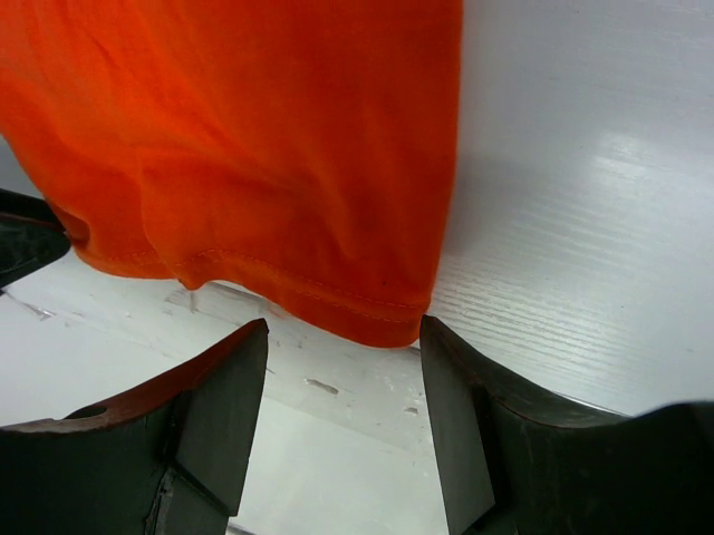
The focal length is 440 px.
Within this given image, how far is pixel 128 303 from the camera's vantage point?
0.831ft

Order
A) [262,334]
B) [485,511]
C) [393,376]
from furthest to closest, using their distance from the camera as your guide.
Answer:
[393,376], [262,334], [485,511]

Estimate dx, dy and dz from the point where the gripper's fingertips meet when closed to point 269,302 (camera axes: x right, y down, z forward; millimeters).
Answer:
(-36, -4, 55)

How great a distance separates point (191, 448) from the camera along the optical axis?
82 mm

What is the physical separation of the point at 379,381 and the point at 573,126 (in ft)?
0.474

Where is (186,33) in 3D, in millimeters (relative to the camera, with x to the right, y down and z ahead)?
(-45, -62, 113)

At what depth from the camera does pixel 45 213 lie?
0.191 m

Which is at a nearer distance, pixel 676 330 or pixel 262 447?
pixel 676 330

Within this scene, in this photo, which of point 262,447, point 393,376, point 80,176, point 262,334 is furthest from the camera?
point 262,447

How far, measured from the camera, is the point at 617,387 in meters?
0.164

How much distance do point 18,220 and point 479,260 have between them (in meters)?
0.169

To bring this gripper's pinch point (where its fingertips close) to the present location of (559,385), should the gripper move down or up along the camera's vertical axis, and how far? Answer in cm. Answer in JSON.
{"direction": "down", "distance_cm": 2.6}

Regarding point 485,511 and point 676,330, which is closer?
point 485,511

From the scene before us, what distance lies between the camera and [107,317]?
27.6 cm

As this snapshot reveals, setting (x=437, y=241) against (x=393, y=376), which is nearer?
(x=437, y=241)

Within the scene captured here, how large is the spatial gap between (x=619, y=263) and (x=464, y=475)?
0.270 ft

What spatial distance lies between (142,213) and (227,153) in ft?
0.156

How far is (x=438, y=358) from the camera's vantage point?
0.118m

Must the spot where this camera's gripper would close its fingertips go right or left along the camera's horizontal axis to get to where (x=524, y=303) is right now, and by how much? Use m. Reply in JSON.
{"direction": "right", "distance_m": 0.063}

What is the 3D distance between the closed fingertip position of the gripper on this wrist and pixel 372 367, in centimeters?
6.6

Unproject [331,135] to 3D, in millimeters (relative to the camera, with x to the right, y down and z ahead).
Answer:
(-8, -37, 122)

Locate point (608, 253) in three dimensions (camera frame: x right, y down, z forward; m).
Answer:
(0.074, -0.005, 0.130)

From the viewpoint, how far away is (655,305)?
5.37 inches

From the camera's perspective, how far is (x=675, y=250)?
4.82 inches

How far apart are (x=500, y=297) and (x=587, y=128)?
65 millimetres

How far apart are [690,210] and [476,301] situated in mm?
69

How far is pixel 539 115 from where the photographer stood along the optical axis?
112mm
